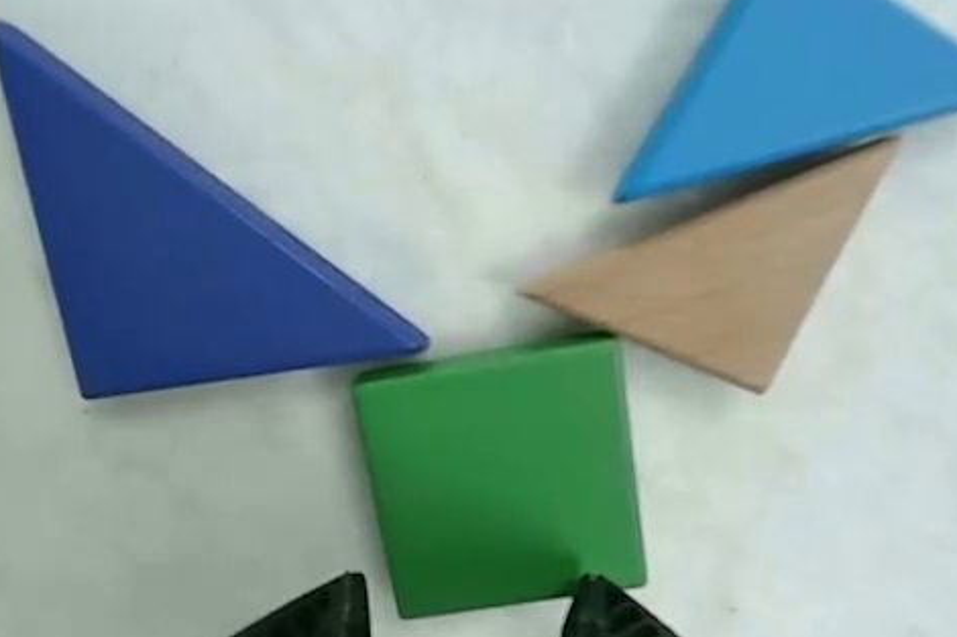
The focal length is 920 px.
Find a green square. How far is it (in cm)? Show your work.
Location: (499, 479)
Endpoints: (372, 496), (632, 459)
Size in the image = √((632 − 372)² + (496 − 459)²) = 263 px
True size ≈ 3.5 cm
Depth = focal length × true size ÷ size in the image = 920 × 3.5 ÷ 263 = 12.2 cm
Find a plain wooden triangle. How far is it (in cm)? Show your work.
Location: (734, 263)
Endpoints: (708, 211), (774, 375)
Size in the image = √((774 − 708)² + (375 − 211)²) = 177 px
True size ≈ 2.2 cm
Depth = focal length × true size ÷ size in the image = 920 × 2.2 ÷ 177 = 11.4 cm
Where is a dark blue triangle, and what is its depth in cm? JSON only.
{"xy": [163, 243], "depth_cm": 11.6}
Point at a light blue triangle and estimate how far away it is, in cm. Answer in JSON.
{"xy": [815, 72], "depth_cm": 10.3}
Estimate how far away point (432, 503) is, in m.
0.124
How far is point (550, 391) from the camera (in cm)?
11.8
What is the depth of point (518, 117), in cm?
11.6
